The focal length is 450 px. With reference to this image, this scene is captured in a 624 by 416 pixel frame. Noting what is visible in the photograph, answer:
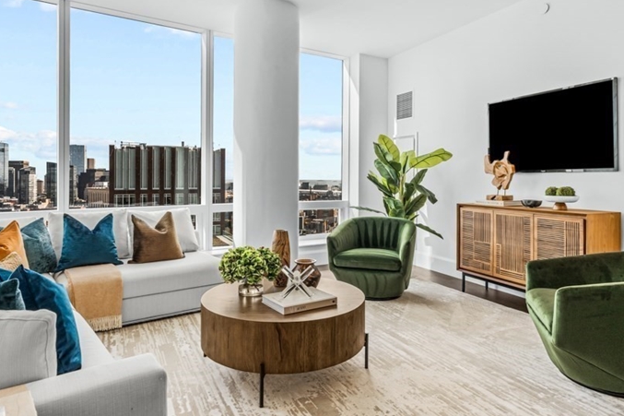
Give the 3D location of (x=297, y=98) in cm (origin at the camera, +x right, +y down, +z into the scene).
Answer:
(-15, -115, 462)

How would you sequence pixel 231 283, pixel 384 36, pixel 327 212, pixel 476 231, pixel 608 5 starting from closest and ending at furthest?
pixel 231 283 < pixel 608 5 < pixel 476 231 < pixel 384 36 < pixel 327 212

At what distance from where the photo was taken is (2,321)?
130 centimetres

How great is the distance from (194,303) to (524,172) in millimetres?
3288

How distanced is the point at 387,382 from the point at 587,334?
106cm

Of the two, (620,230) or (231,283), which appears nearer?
(231,283)

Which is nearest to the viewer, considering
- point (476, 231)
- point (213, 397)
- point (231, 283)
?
point (213, 397)

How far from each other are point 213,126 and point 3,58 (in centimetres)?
209

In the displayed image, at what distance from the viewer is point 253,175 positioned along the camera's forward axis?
4547 millimetres

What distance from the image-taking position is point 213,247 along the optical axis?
17.3 ft

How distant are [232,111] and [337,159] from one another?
6.05 ft

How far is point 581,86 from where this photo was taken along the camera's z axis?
3783 millimetres

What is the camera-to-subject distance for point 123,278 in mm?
3457

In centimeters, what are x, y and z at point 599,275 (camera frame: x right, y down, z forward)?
(179, 41, 284)

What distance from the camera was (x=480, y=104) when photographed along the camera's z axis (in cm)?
480

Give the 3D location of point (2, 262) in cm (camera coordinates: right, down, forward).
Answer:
(-184, 32, 271)

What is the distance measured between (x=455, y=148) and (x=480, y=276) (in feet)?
5.15

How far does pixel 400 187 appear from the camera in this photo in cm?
515

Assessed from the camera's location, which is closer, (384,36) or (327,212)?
(384,36)

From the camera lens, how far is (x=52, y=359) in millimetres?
1417

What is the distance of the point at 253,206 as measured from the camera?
4.56 m

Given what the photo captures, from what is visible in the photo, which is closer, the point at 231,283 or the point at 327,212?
the point at 231,283

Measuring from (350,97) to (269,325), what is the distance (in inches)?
176
